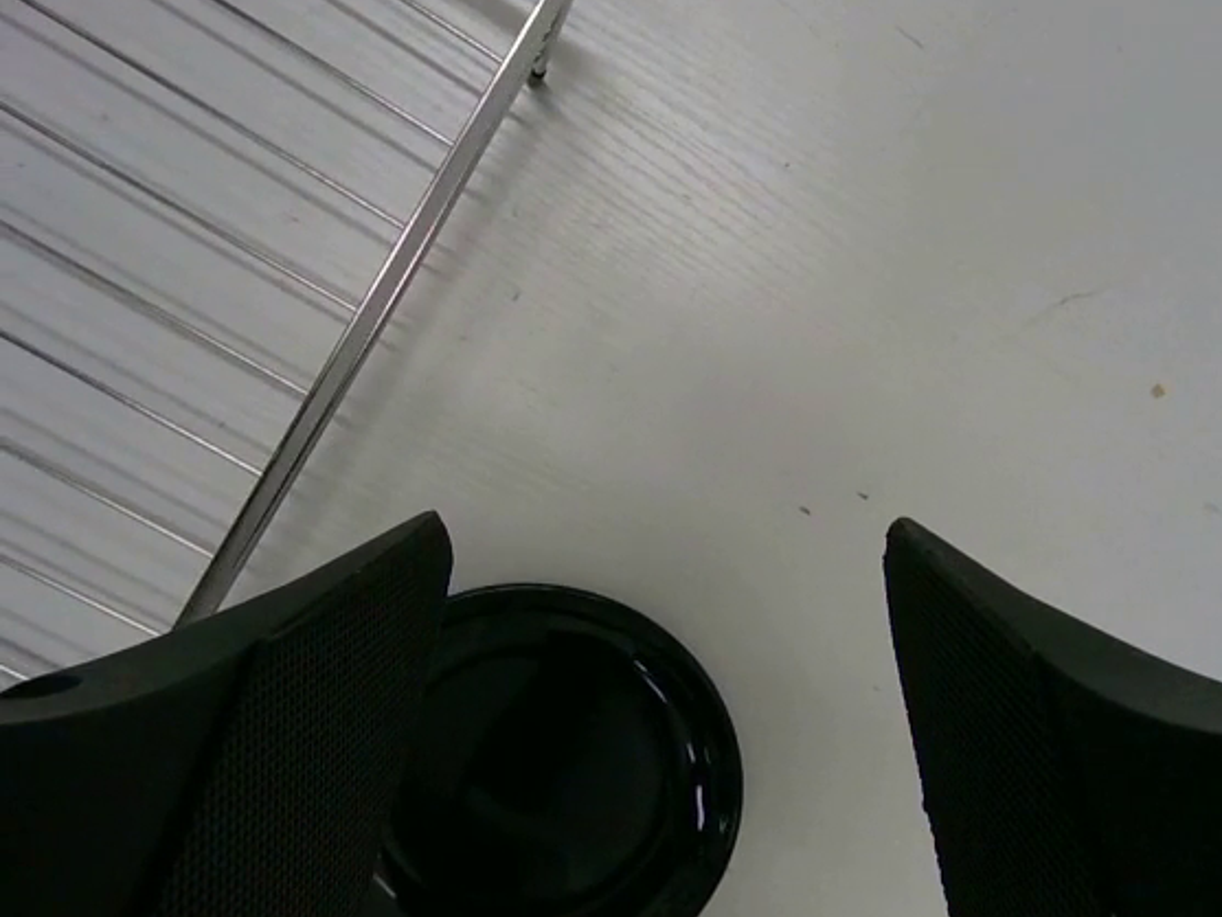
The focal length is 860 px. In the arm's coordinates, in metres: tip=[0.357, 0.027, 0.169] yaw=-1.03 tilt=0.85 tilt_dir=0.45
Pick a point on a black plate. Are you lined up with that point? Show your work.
Black plate: pixel (567, 810)
Spot straight below the gripper: (636, 466)
Error right in the picture ≈ -0.024 m
Error up in the picture ≈ -0.122 m
Picture right, in the arm's axes = (cos(yaw), sin(yaw)) = (cos(-1.03), sin(-1.03)) = (0.515, -0.857)
Picture up, in the arm's axes = (-sin(yaw), cos(yaw)) = (0.857, 0.515)
Move = error right · picture right + error up · picture up = -0.024 · (0.515, -0.857) + (-0.122) · (0.857, 0.515) = (-0.117, -0.042) m
Goal = tip + move = (0.357, 0.027) + (-0.117, -0.042) = (0.240, -0.015) m
Length of the move = √((-0.117)² + (-0.042)²) = 0.124 m
Lined up (within 0.02 m)? 0.124 ≥ 0.02, so no
